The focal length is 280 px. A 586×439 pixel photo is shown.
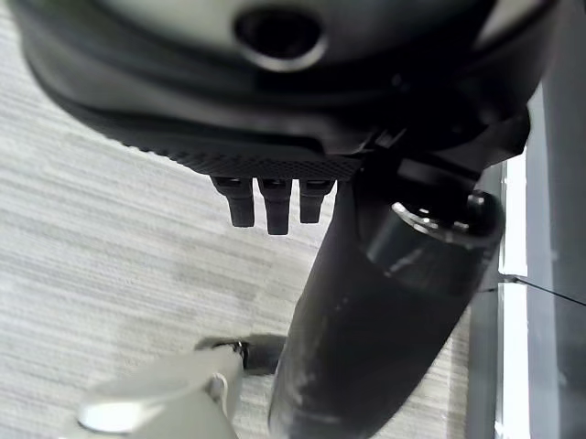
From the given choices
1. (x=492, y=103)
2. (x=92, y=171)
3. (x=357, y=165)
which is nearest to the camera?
(x=492, y=103)

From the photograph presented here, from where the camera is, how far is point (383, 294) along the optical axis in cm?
8.8

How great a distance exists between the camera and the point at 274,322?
54.6 cm

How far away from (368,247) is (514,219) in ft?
2.090

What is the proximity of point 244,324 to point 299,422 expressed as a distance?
0.440 metres

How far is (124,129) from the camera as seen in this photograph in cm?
6.1

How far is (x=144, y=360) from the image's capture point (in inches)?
19.19

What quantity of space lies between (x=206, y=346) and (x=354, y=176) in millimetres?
520

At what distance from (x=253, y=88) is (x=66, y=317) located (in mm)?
611

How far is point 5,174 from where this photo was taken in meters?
0.501

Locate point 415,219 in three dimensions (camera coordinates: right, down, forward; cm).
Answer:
(3.0, -0.3, 7.6)

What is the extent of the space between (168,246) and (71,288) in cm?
16.9

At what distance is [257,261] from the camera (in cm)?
56.7

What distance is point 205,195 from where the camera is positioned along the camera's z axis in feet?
1.881

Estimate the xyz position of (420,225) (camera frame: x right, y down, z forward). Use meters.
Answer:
(0.031, -0.001, 0.076)

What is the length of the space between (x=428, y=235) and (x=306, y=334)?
0.214 feet

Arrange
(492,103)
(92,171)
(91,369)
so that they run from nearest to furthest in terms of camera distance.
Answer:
(492,103) → (91,369) → (92,171)

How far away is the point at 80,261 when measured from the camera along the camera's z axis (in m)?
0.499

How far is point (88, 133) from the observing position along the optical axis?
1.803 feet

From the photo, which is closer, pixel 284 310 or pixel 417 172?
pixel 417 172

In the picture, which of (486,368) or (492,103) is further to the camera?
(486,368)

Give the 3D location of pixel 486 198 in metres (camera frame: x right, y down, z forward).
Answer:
(0.052, -0.009, 0.080)

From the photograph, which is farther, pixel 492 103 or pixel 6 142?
pixel 6 142
